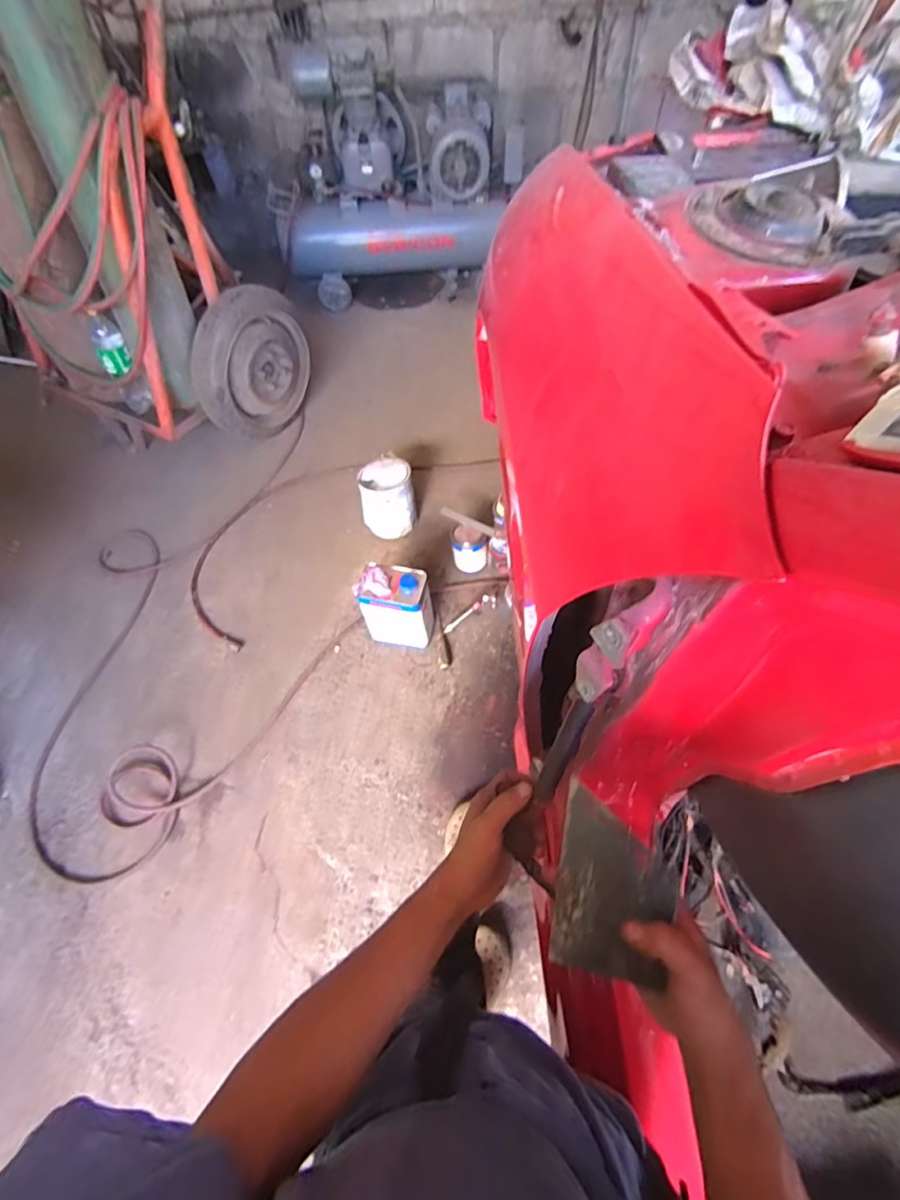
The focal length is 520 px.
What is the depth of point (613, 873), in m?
0.382
